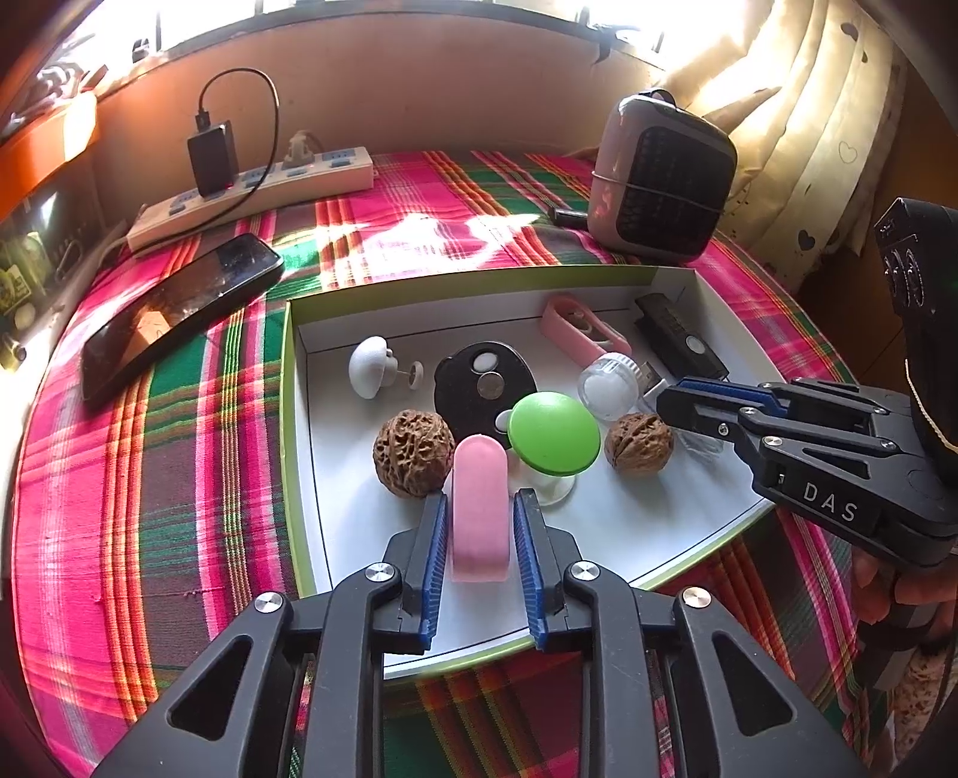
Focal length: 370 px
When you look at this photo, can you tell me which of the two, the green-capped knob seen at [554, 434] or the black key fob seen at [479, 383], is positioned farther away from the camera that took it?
The black key fob.
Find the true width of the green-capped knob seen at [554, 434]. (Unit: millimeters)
Approximately 33 mm.
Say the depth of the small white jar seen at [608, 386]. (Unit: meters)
Approximately 0.151 m.
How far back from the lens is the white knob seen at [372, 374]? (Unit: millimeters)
Approximately 141 mm.
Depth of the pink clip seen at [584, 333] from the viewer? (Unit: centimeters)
Approximately 17.7 cm.
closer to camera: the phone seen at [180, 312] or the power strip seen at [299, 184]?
The phone.
